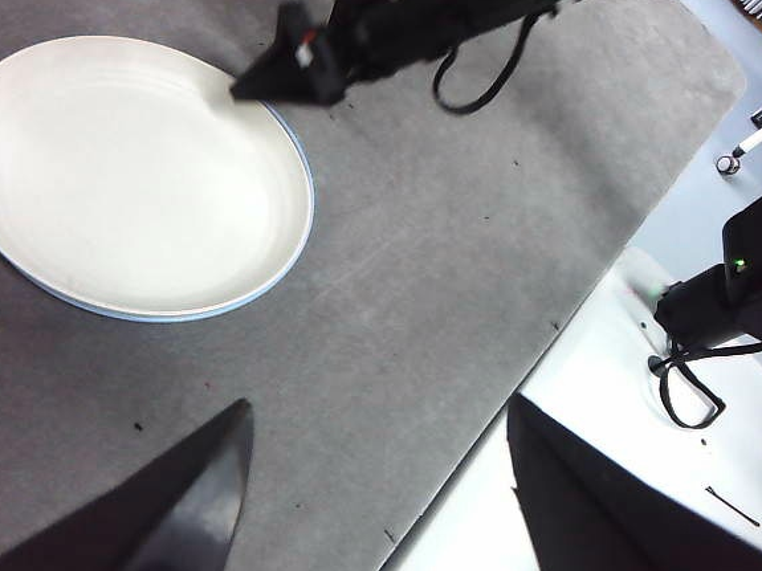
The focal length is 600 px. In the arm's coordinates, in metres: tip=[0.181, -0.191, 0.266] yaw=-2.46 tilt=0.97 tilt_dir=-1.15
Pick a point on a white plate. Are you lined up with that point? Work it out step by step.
White plate: pixel (127, 170)
Where the gripper would land if it went straight down: (217, 561)
Gap right in the image ≈ -0.091 m
Gap up in the image ≈ 0.222 m
Image right, in the arm's axes = (cos(yaw), sin(yaw)) = (cos(-2.46), sin(-2.46)) = (-0.777, -0.630)
Image up, in the arm's axes = (-sin(yaw), cos(yaw)) = (0.630, -0.777)
Move = gap right × image right + gap up × image up = -0.091 × (-0.777, -0.630) + 0.222 × (0.630, -0.777) = (0.211, -0.115) m
New position = tip + move = (0.181, -0.191) + (0.211, -0.115) = (0.392, -0.306) m
Length of the move = √(0.211² + (-0.115)²) = 0.240 m
Lined up (within 0.02 m)? 0.240 ≥ 0.02, so no
